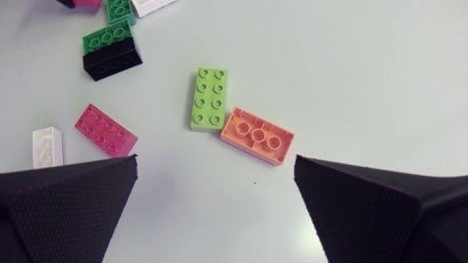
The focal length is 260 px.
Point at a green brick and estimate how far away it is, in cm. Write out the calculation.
Position in the image: (210, 90)
Endpoints: (207, 130), (210, 69)
Apparent size = sqrt((210 - 207)^2 + (130 - 69)^2) = 61 px
True size: about 6.2 cm
Depth = focal length * true size / apparent size = 260 * 6.2 / 61 = 26.4 cm
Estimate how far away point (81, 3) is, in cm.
29.0
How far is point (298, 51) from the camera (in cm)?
29.1
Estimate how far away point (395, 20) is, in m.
0.32
